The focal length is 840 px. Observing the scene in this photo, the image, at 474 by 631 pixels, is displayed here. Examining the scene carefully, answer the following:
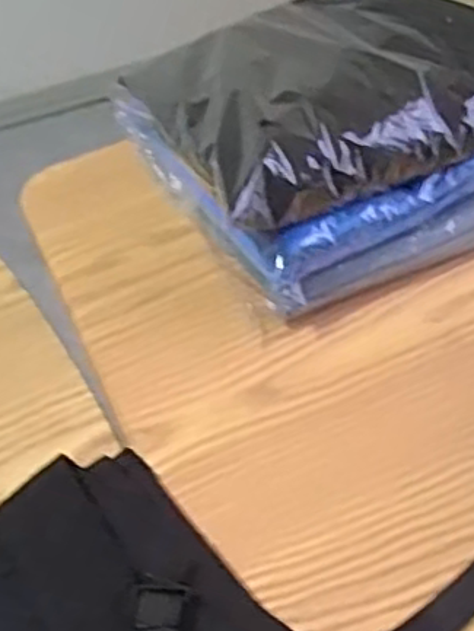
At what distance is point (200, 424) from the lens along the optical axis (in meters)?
0.534

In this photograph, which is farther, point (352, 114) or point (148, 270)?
point (148, 270)

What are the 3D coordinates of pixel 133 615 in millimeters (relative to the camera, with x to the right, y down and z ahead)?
(-49, 145, 408)

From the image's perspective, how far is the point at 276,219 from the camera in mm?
512

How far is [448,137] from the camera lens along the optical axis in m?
0.538

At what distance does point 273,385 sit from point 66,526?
166 millimetres

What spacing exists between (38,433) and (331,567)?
216 millimetres

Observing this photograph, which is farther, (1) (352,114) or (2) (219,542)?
(1) (352,114)

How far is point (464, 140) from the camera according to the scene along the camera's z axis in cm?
54.2

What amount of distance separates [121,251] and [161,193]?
6.1 centimetres

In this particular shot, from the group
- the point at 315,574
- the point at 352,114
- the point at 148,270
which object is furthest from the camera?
the point at 148,270

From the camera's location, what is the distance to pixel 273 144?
1.673 feet

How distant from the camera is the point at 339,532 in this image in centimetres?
47.0

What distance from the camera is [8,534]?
0.449 m

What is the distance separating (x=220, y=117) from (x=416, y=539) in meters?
0.288

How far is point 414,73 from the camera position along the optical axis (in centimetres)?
55.3

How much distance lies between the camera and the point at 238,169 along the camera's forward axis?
50.2cm

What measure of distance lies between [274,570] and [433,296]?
0.228 metres

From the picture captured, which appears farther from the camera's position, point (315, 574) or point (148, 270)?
point (148, 270)

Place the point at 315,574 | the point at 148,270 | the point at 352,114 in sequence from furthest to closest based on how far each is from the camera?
the point at 148,270 > the point at 352,114 > the point at 315,574

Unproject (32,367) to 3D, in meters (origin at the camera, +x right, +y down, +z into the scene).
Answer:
(-0.141, 0.037, 0.595)

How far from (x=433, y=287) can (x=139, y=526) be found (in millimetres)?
269

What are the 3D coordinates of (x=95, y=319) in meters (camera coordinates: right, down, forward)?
(-0.100, 0.003, 0.613)
